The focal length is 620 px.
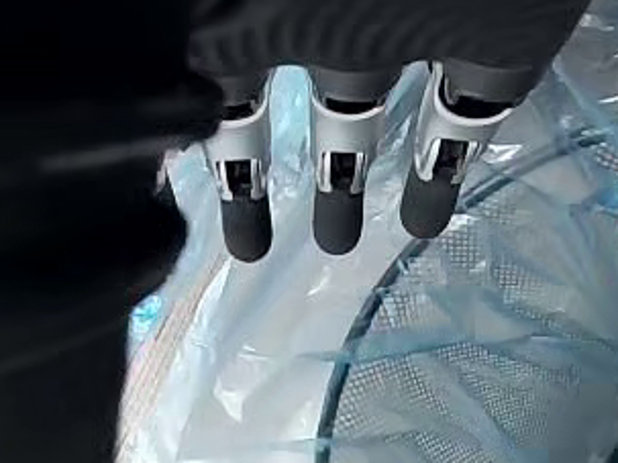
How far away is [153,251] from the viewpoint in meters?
0.054

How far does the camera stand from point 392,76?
0.422 feet

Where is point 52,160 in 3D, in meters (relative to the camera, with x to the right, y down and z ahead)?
(-0.019, -0.005, 0.046)

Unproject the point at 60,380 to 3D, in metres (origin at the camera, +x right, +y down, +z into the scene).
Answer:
(-0.023, 0.014, 0.056)

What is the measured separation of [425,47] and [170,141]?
0.168 ft

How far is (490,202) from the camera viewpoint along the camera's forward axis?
0.889 ft

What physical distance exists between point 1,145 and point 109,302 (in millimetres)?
15

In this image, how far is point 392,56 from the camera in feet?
0.310

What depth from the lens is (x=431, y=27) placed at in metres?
0.090

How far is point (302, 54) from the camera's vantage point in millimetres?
89

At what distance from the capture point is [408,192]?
0.178 m

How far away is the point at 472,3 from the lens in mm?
86

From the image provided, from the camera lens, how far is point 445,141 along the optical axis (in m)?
0.158

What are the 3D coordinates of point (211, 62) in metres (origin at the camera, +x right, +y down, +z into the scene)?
(-0.013, -0.022, 0.083)
